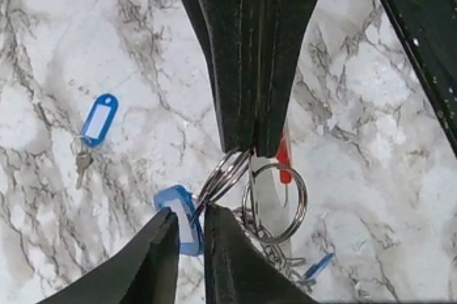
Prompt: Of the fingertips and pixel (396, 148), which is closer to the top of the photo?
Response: Pixel (396, 148) is nearer the top of the photo than the fingertips.

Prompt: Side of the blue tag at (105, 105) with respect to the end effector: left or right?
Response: left

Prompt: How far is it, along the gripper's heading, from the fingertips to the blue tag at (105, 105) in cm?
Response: 23.7 centimetres from the fingertips.

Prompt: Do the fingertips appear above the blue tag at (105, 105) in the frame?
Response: No.

